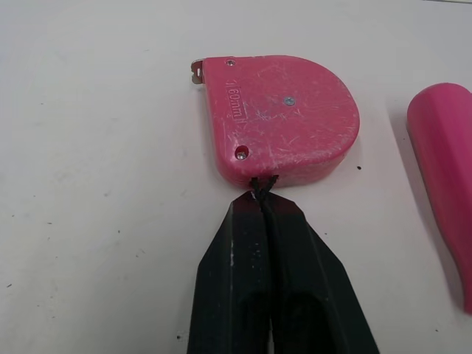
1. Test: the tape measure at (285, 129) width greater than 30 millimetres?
yes
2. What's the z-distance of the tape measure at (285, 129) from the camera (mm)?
99
